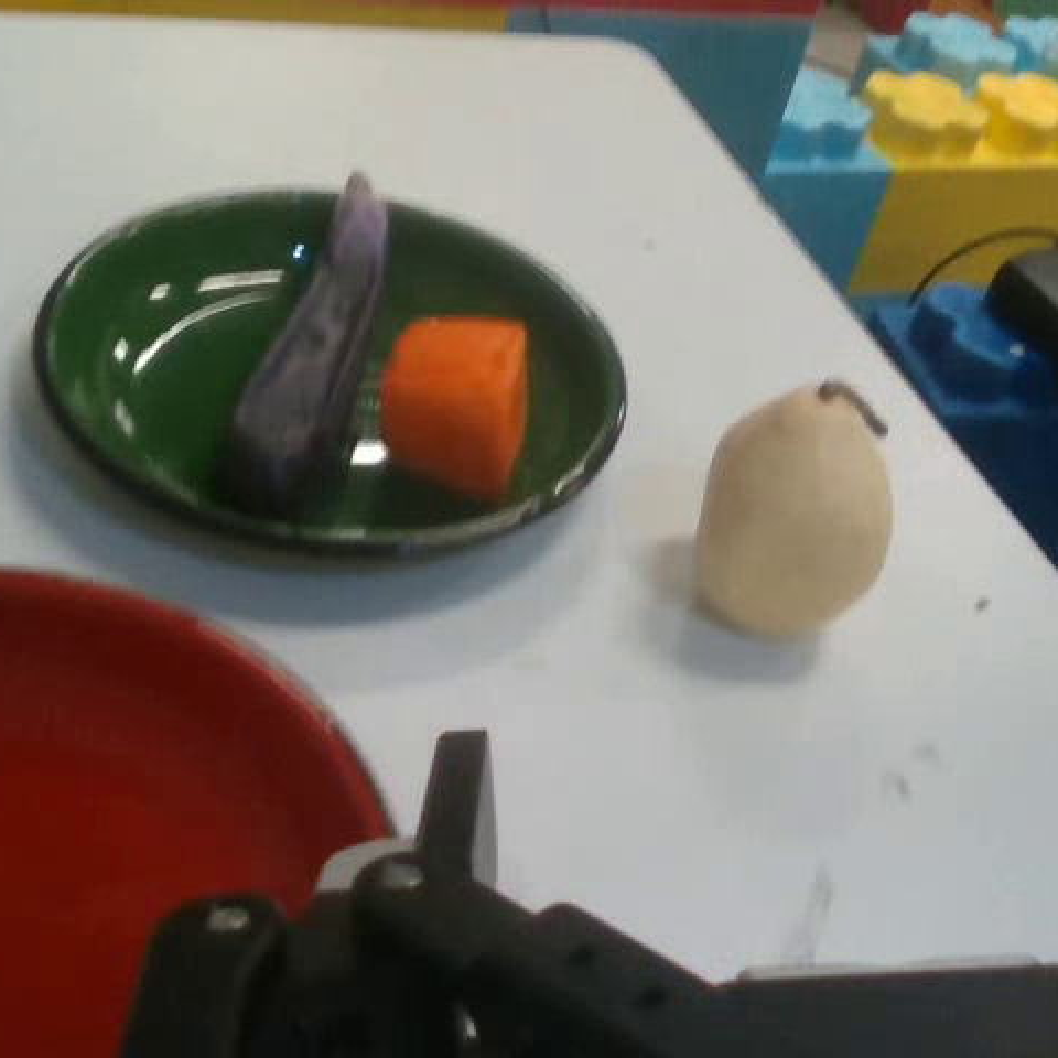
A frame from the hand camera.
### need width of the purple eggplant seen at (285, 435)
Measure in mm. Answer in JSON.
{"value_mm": 34}

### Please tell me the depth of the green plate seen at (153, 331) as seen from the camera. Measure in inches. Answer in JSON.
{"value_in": 21.4}

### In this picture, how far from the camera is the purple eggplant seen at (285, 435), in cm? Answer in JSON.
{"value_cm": 46.1}

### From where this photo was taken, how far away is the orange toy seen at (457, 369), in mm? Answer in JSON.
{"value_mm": 477}

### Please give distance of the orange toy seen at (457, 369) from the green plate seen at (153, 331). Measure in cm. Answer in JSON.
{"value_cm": 14.5}

